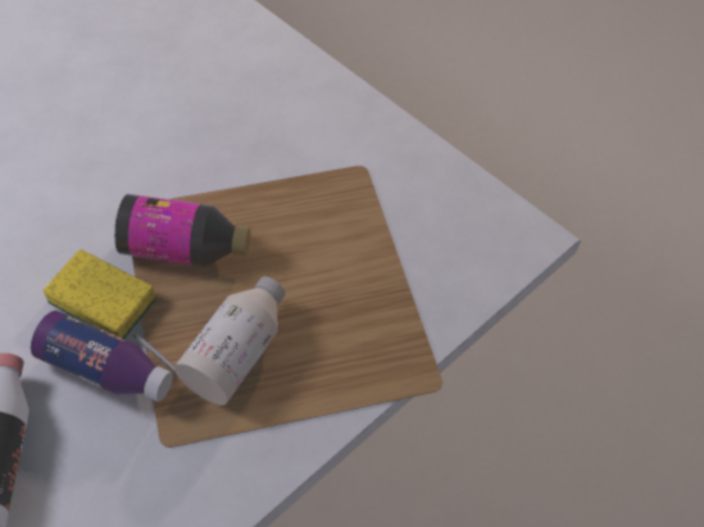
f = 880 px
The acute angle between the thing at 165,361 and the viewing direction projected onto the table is 53°.
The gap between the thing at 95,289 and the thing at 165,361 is 0.5cm.
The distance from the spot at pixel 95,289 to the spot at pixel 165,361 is 10.5cm.
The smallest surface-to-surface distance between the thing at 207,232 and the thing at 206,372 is 3.6cm.
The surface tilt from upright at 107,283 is 90°.
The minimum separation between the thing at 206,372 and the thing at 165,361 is 1.4cm.
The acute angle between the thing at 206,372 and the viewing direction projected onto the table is 25°.
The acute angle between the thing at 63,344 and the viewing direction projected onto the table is 70°.
